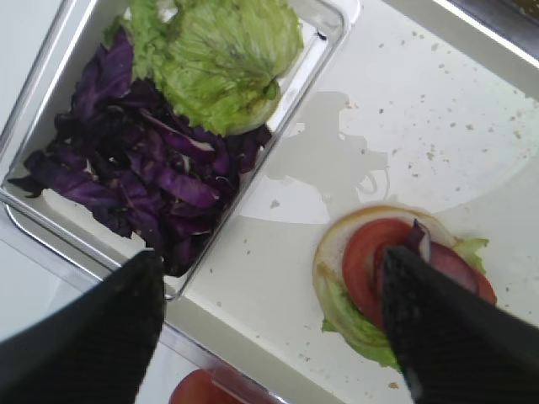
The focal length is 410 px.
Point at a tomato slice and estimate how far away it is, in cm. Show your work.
Position in the image: (364, 252)
Opposite edges: (358, 308), (384, 219)
Apparent span = sqrt((384 - 358)**2 + (308 - 219)**2) = 93 px
Actual span ~ 5.5 cm
Distance = focal length * actual span / apparent span = 410 * 5.5 / 93 = 24.2 cm
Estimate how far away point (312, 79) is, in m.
0.254
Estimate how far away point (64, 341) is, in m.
0.072
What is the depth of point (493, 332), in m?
0.073
